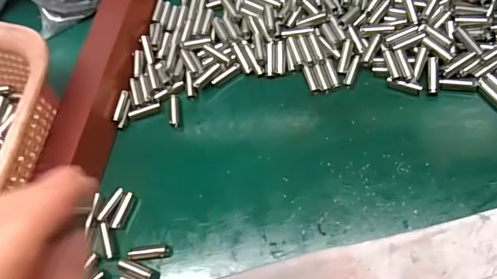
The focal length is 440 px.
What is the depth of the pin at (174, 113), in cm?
33.0
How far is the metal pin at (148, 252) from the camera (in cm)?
28.4
